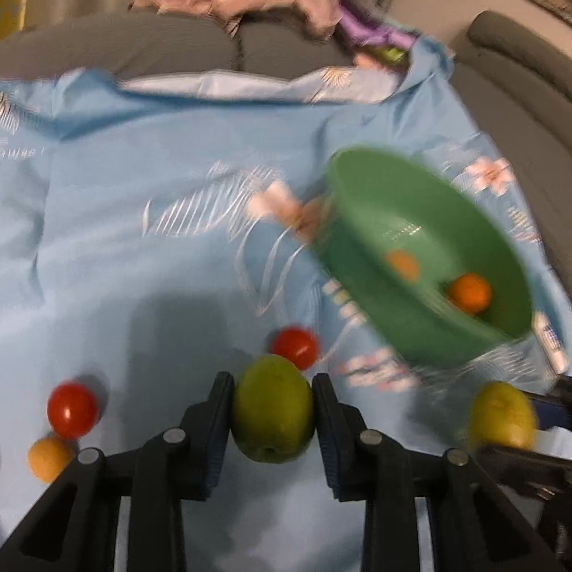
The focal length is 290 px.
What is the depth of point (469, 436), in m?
0.100
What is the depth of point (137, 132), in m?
0.309
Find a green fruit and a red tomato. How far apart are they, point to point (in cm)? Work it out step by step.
Green fruit: at (273, 408), depth ≈ 9.7 cm
Red tomato: at (294, 347), depth ≈ 16.4 cm
Difference in the image plane ≈ 1.7 cm
Depth difference = 16.4 − 9.7 = 6.7 cm
Total distance = √(difference in the image plane² + depth difference²) = √(1.7² + 6.7²) = 6.9 cm
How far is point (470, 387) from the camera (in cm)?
19.9
